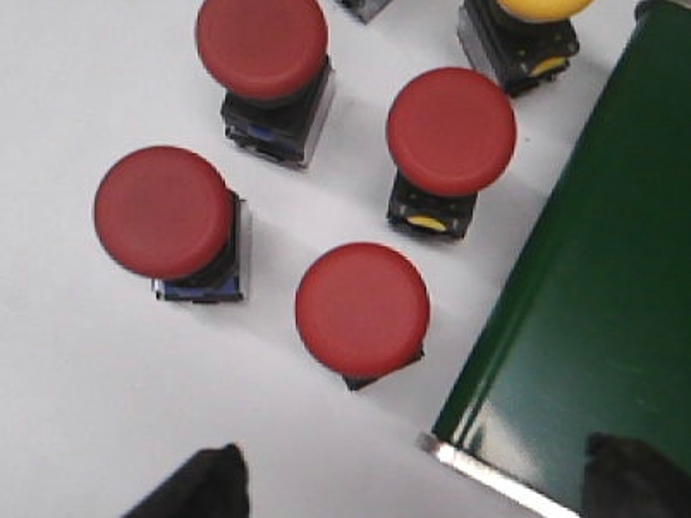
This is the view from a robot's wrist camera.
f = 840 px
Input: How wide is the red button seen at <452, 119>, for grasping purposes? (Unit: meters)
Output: 0.037
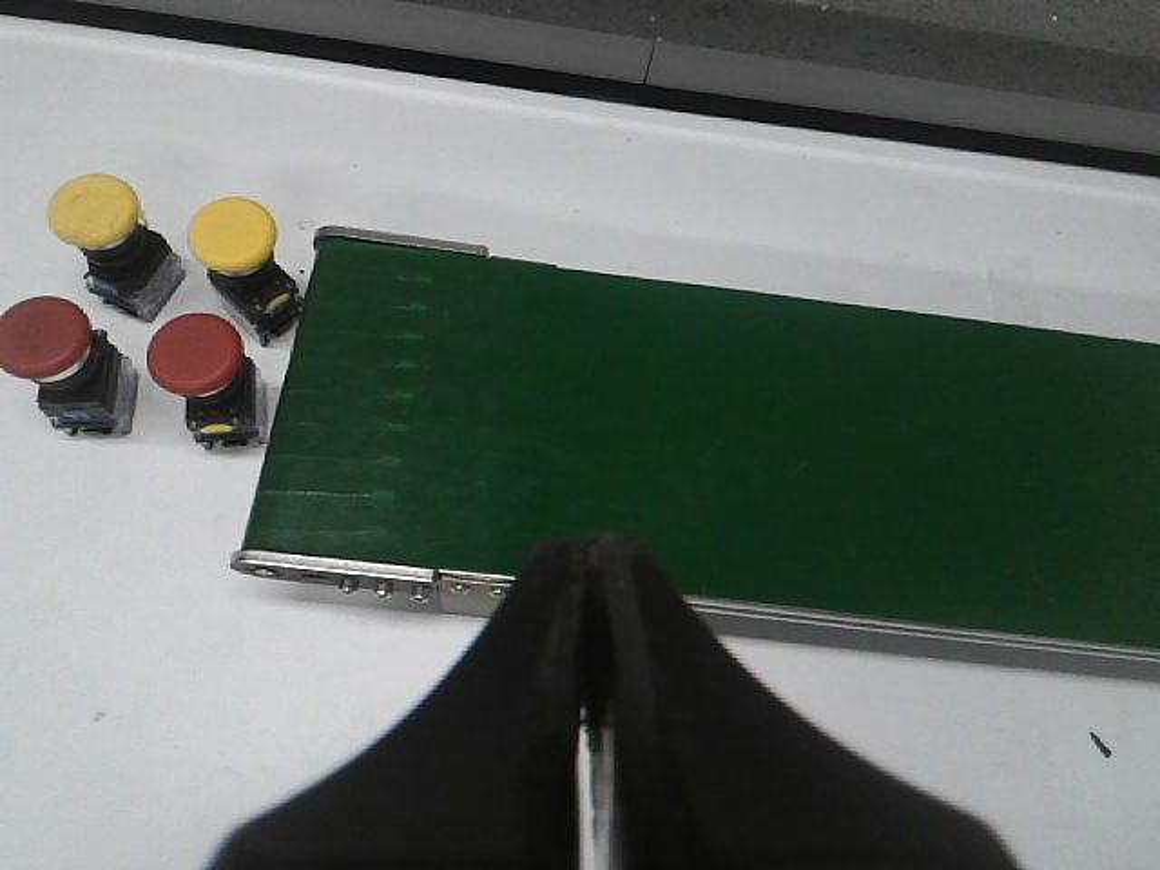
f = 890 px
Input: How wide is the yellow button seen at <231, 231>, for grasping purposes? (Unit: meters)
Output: 0.036
